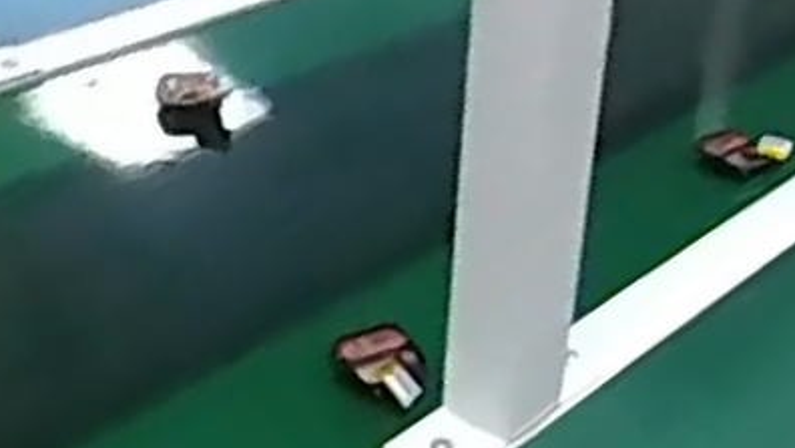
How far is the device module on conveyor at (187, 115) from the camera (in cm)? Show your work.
Edge pixels: (205, 70), (204, 148)
Physical size ≈ 4.8 cm
Apparent size = √((205 − 204)² + (148 − 70)²) = 78 px
Focal length ≈ 1470 px
Depth = focal length × physical size ÷ apparent size = 1470 × 4.8 ÷ 78 = 90.5 cm
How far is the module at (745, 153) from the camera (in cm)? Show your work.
Edge pixels: (696, 145), (793, 154)
Physical size ≈ 6.2 cm
Apparent size = √((793 − 696)² + (154 − 145)²) = 97 px
Depth = focal length × physical size ÷ apparent size = 1470 × 6.2 ÷ 97 = 94.0 cm
